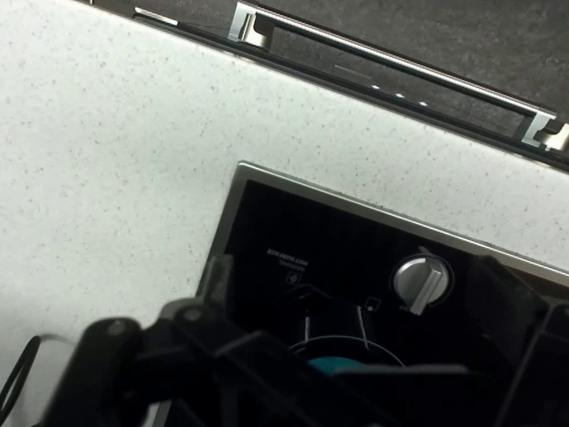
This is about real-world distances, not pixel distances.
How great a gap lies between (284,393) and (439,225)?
283 millimetres

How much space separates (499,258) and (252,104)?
22.0 centimetres

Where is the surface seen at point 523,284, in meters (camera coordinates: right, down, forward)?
(0.072, 0.022, 0.135)

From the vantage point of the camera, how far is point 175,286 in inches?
14.42

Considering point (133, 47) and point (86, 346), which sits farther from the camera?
point (133, 47)

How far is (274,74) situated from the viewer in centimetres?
29.9

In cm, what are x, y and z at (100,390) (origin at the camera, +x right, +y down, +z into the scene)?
(-3.7, 3.6, 8.6)

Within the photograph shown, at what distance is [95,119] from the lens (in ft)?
1.030

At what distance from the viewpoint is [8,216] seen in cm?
34.6

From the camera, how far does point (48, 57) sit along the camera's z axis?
0.977 ft

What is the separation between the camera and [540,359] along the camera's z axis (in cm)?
9.3

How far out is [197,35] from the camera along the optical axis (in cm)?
29.5

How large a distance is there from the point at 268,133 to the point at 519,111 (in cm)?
42.6

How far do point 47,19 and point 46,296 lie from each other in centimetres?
22.7

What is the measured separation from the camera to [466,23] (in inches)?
41.93

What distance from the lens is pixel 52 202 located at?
13.39 inches

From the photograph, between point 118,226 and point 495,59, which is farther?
point 495,59

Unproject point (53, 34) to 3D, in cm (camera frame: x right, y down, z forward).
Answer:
(-15.9, -12.3, 29.2)

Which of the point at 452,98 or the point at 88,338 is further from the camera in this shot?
the point at 452,98

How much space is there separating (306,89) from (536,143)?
34.1cm

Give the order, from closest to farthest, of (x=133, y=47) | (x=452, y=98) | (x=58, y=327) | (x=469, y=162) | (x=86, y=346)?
(x=86, y=346)
(x=133, y=47)
(x=469, y=162)
(x=58, y=327)
(x=452, y=98)

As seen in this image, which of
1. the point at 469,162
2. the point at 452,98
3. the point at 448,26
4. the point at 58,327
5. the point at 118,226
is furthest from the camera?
the point at 448,26

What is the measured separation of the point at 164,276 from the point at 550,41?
3.698 ft
